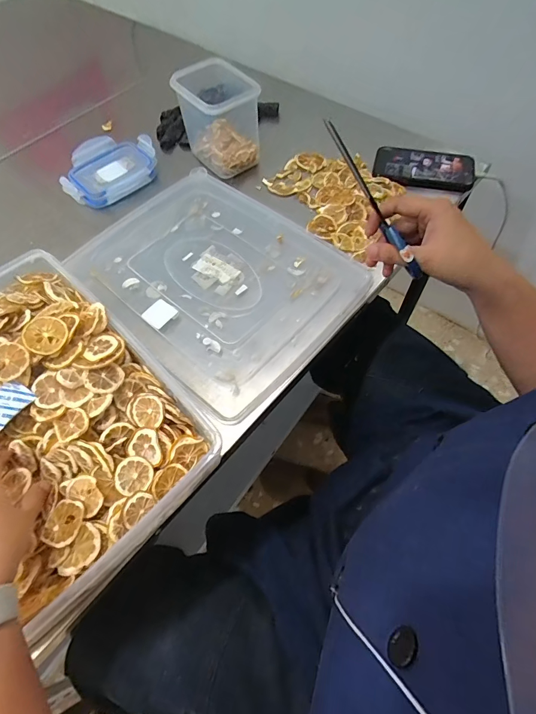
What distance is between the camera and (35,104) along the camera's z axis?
1575 millimetres

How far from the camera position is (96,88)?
145.5 centimetres

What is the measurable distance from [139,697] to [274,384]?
374mm

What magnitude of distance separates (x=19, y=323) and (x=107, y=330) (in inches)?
3.77

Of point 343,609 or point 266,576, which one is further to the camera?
point 266,576

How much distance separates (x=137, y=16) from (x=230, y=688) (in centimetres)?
221.3

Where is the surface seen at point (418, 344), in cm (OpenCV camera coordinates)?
(24.7, -2.0, 62.1)

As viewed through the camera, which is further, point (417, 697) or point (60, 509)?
point (60, 509)

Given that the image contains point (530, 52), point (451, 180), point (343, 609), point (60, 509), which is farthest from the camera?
point (530, 52)

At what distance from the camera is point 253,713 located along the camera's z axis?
396 mm

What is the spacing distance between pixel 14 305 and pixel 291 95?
646 millimetres

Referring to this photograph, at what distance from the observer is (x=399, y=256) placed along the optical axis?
0.376 metres

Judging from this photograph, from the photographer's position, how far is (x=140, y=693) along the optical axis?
0.415 metres

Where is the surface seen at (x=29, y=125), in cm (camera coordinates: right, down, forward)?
(-105.4, -102.4, 166.9)

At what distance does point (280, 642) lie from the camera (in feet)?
1.401

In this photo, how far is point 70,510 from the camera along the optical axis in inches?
13.67

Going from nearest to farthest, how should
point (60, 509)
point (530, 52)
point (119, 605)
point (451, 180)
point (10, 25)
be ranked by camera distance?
point (60, 509) → point (119, 605) → point (451, 180) → point (530, 52) → point (10, 25)

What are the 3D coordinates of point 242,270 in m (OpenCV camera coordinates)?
(-0.034, -0.117, 0.511)

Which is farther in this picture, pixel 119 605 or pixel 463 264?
pixel 119 605

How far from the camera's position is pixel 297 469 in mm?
1059

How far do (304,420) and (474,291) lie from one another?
2.678 ft

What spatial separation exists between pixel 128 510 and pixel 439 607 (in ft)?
0.872

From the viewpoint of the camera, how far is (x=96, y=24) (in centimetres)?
118.3
